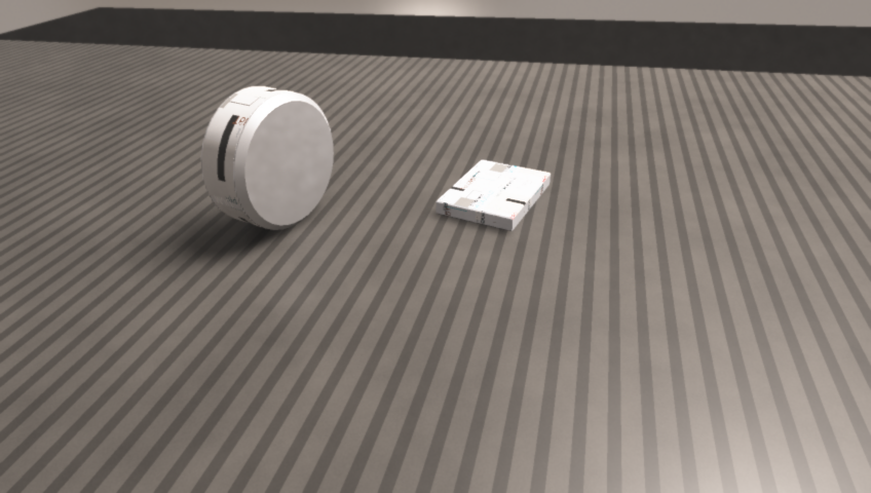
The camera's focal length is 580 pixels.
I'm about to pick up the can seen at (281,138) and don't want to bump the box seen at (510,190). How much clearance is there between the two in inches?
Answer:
3 inches
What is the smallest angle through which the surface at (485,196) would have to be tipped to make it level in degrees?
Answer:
0 degrees
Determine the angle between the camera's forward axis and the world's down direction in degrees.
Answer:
57 degrees
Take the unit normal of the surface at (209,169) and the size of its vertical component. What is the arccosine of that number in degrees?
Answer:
79 degrees
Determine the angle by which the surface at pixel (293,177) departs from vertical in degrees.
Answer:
0 degrees
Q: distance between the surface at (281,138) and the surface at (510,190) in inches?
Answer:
6 inches
